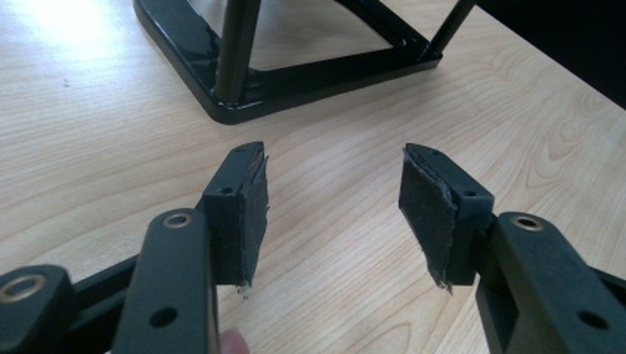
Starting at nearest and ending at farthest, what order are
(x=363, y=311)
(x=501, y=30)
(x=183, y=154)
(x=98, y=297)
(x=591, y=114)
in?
(x=98, y=297), (x=363, y=311), (x=183, y=154), (x=591, y=114), (x=501, y=30)

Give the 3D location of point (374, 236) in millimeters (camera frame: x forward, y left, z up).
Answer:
(180, -35, -34)

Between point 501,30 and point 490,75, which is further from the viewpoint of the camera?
point 501,30

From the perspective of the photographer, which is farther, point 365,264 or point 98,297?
point 365,264

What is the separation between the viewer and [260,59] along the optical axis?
246 millimetres

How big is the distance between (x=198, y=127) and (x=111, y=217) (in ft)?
0.229

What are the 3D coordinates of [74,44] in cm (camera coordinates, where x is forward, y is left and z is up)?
(19.4, 14.5, 8.1)

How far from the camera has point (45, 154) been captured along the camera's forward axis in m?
0.146

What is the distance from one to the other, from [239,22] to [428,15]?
37.8 centimetres

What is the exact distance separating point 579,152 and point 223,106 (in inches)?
14.46

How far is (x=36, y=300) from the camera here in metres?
0.053

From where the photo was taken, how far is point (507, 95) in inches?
14.32

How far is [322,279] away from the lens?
0.507ft

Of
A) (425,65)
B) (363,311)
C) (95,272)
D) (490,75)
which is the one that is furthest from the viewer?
(490,75)

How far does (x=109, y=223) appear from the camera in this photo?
137 mm

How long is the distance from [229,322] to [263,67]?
182 mm

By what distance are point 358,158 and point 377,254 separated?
0.069m

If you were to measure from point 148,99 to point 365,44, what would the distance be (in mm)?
220

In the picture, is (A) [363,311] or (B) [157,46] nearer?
(A) [363,311]

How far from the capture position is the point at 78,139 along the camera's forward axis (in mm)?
157

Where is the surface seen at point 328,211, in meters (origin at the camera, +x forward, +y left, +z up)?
(0.181, -0.010, -0.020)

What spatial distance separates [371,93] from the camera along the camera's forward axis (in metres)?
0.271

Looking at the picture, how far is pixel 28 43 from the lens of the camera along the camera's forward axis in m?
0.183
